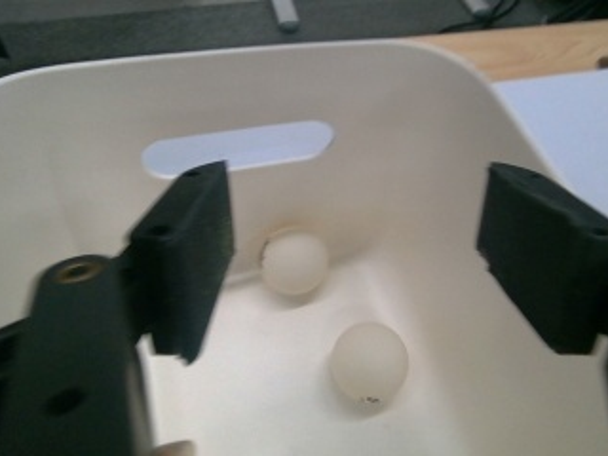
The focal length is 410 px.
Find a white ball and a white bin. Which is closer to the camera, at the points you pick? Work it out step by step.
White ball: at (367, 356), depth ~ 22.1 cm
White bin: at (44, 189), depth ~ 15.6 cm
Comparison: 15.6 < 22.1
Closer: white bin
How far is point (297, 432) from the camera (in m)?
0.212
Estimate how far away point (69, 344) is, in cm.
5.9
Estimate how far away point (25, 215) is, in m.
0.153
